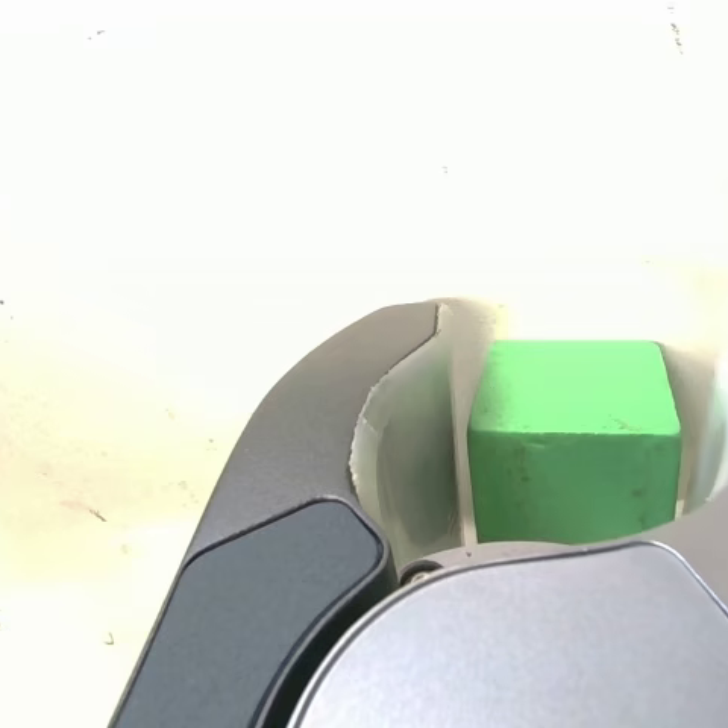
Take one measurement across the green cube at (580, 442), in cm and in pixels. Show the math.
True size ≈ 3.9 cm
Opposite edges: (469, 442), (680, 442)
Size in the image = 680 - 469 = 211 px
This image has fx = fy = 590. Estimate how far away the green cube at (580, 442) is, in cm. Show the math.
Depth = focal length × true size / size in the image = 590 × 3.9 / 211 = 10.9 cm
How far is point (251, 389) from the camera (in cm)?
17.1
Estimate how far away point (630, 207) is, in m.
0.127
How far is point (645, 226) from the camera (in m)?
0.128
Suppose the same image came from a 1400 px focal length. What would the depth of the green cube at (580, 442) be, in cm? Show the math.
Depth = focal length × true size / size in the image = 1400 × 3.9 / 211 = 25.9 cm
